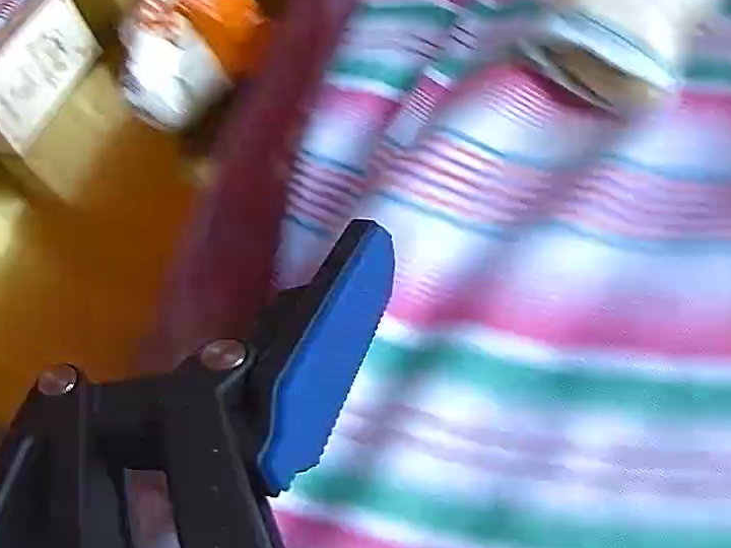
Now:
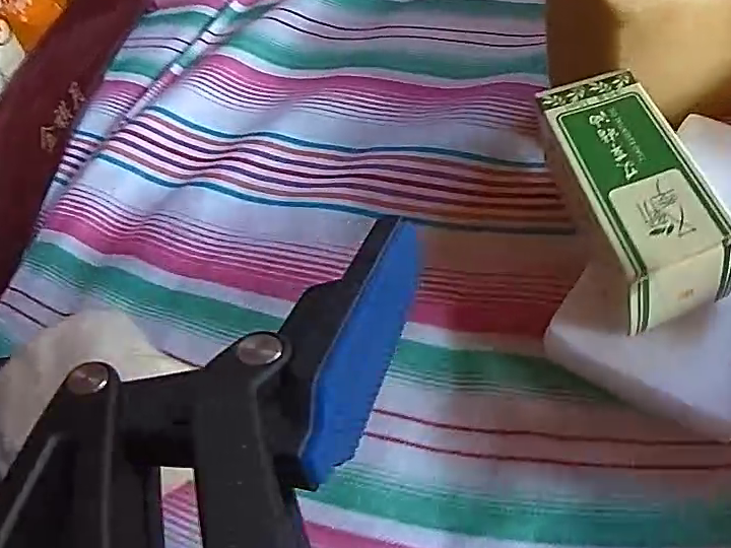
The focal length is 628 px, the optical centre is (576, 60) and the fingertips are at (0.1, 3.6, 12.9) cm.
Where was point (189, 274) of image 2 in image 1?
[577, 340]
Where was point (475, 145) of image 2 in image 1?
out of view
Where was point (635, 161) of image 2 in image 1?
out of view
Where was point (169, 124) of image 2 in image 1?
[474, 152]
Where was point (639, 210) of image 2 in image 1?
out of view
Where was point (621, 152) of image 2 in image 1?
out of view
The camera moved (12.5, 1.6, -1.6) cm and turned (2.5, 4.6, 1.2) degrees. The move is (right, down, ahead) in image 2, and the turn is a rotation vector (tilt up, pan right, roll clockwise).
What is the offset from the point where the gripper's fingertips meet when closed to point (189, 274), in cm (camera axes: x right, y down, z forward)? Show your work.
In image 1: (577, 340)
Lens distortion: too large to triangulate
Depth by eye ~ 18.5 cm
Right of the camera ~ -14.0 cm
Down from the camera ~ 7.7 cm
From the fingertips = (right, down, depth) - fingertips = (-14.0, 7.7, 18.5) - (0.1, 3.6, 12.9) = (-14.1, 4.1, 5.6) cm
Between the fingers? no
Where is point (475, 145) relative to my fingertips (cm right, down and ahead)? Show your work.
In image 1: out of view, so can't triangulate
Depth by eye ~ 23.5 cm
Right of the camera = (x - centre x) * depth / focal length = (475 - 576) * 23.5 / 628 = -3.8 cm
Down from the camera = (y - centre y) * depth / focal length = (145 - 60) * 23.5 / 628 = 3.2 cm
From the fingertips = (right, down, depth) - fingertips = (-3.8, 3.2, 23.5) - (0.1, 3.6, 12.9) = (-3.9, -0.4, 10.6) cm
Between the fingers? no
